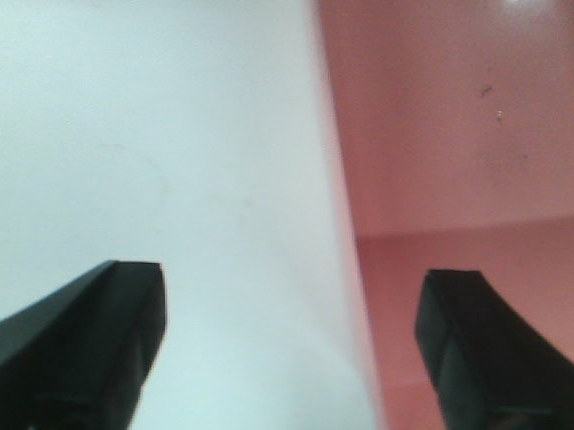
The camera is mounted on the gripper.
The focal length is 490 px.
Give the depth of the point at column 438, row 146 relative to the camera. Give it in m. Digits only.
0.296

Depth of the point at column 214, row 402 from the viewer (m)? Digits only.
0.290

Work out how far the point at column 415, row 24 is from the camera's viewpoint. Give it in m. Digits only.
0.299

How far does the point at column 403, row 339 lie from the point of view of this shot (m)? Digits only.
0.291

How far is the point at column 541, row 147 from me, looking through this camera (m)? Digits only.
0.298

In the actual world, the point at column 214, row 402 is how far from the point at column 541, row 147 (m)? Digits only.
0.245

